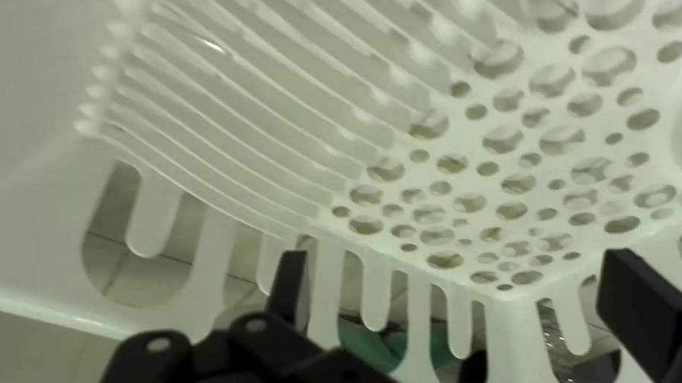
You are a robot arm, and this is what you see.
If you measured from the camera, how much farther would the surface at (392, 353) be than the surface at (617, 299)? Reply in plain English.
Approximately 36.6 cm.

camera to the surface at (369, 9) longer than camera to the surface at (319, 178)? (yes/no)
No.

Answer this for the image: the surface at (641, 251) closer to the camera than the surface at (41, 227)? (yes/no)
No.

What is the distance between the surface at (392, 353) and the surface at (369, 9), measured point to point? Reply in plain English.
About 35.3 cm apart.

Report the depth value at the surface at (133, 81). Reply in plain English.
Maybe 29.0 cm.

